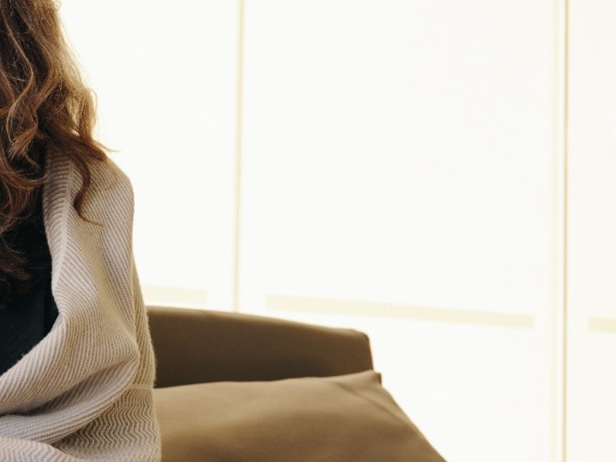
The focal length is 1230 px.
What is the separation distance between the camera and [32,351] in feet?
4.34

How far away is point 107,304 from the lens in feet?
4.67

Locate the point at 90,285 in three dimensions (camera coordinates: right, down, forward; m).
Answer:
(-0.25, 0.06, 1.39)

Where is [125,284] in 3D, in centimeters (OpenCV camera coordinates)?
(-22, 6, 149)

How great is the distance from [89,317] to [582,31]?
2605 mm

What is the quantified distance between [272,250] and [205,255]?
0.23 metres

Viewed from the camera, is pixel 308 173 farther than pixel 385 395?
Yes

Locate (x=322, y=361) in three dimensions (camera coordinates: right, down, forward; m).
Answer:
(0.02, 0.23, 2.15)

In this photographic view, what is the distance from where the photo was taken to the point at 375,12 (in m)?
3.48

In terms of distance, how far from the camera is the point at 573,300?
3.66 metres

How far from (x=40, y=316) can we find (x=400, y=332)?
84.5 inches

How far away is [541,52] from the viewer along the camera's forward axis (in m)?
3.64

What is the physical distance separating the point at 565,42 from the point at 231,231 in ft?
3.87

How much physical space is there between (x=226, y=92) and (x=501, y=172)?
0.89 meters

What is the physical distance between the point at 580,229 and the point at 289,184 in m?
0.90

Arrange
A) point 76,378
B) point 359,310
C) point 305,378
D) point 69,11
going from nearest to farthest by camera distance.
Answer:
point 76,378, point 305,378, point 69,11, point 359,310

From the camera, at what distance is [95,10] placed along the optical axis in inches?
116

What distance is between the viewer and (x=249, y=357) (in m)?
2.05

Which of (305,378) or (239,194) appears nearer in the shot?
(305,378)

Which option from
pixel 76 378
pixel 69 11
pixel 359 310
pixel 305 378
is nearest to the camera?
pixel 76 378

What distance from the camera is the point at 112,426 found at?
4.65 ft

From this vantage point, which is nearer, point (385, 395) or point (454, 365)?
point (385, 395)

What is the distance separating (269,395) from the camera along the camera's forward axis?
1.86 meters
